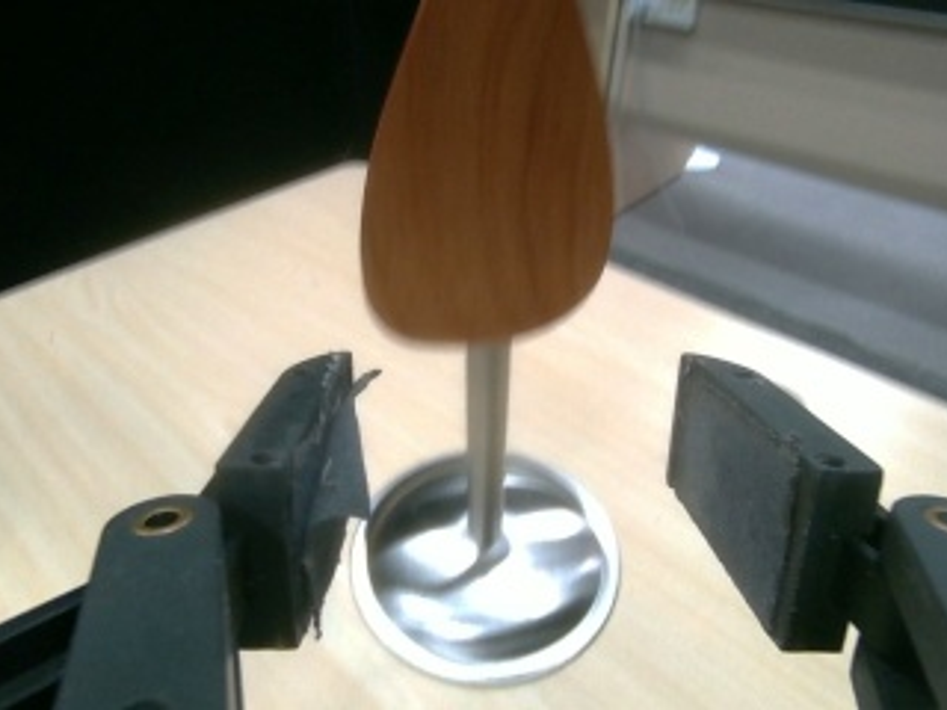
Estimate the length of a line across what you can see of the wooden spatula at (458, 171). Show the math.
Real size: about 6.0 cm
Opposite edges: (368, 171), (608, 171)
Size in the image = 608 - 368 = 240 px
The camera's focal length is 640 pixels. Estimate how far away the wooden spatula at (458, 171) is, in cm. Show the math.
Depth = focal length * real size / size in the image = 640 * 6.0 / 240 = 16.0 cm
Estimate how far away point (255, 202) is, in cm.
68.2
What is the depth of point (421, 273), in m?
0.17
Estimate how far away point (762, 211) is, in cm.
222.6
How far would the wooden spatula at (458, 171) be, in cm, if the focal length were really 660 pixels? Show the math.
Depth = focal length * real size / size in the image = 660 * 6.0 / 240 = 16.5 cm
